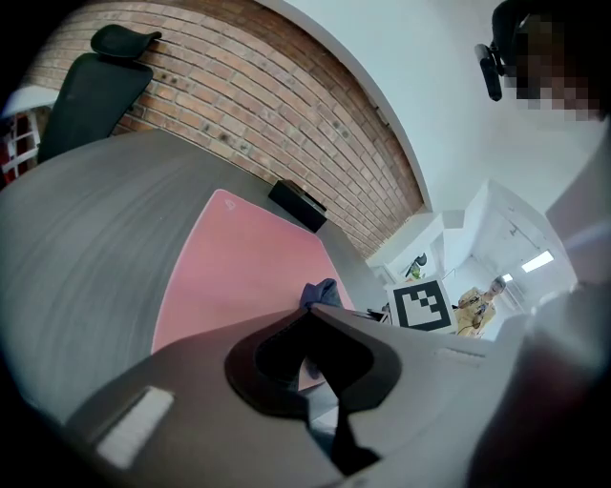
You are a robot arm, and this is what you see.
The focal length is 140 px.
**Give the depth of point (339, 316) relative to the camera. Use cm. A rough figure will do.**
9 cm

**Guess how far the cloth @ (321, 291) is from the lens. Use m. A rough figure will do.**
0.23 m

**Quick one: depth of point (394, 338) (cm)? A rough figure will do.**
6 cm

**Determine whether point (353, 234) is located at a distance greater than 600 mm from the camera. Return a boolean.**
True

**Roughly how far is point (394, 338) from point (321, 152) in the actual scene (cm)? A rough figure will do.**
79 cm

